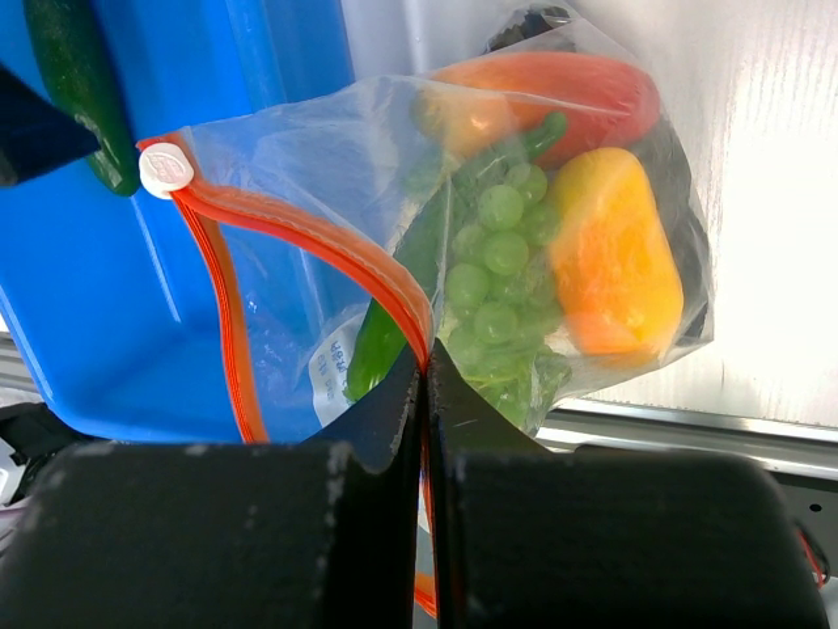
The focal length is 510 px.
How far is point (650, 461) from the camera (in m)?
0.03
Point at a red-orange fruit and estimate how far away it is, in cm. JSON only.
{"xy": [550, 93], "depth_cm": 24.9}
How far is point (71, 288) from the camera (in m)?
0.43
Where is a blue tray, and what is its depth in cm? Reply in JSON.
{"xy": [79, 302], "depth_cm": 44.2}
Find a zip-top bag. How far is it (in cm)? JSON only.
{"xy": [393, 172], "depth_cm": 25.2}
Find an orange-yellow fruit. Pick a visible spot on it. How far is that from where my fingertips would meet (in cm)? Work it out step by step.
Where the fingertips would meet: at (413, 360), depth ~ 14.9 cm
Orange-yellow fruit: at (616, 250), depth ~ 24.4 cm
Forward = object depth - fingertip depth = 24.4 - 14.9 = 9.5 cm
Right of the fingertips ~ 9.8 cm
Down from the fingertips ~ -4.2 cm
Total distance = sqrt(forward**2 + right**2 + down**2) = sqrt(9.5**2 + 9.8**2 + (-4.2)**2) = 14.3 cm
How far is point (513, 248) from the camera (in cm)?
24.2
